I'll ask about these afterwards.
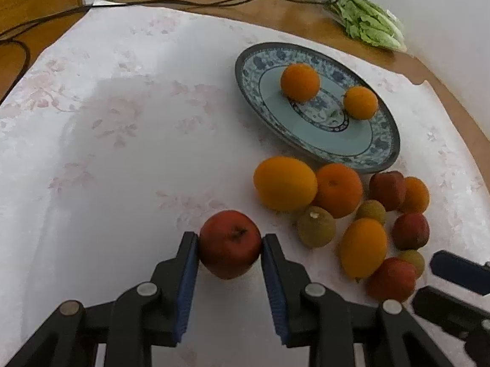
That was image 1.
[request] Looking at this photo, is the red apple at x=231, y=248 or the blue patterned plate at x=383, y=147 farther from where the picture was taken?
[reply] The blue patterned plate is the more distant one.
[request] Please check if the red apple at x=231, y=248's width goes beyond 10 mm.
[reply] yes
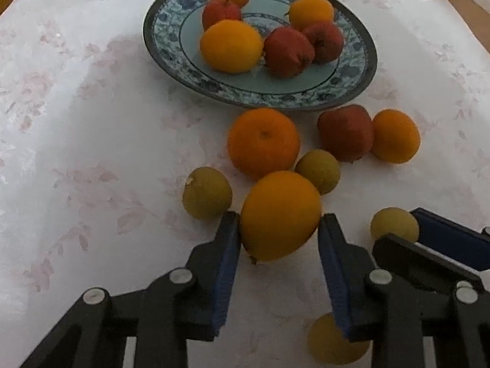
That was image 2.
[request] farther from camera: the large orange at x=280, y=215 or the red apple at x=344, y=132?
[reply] The red apple sits farther back.
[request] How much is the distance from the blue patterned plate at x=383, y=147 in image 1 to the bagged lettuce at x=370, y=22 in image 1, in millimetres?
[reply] Best guess: 368 mm.
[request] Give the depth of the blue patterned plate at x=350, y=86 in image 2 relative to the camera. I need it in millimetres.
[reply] It's 190 mm away.
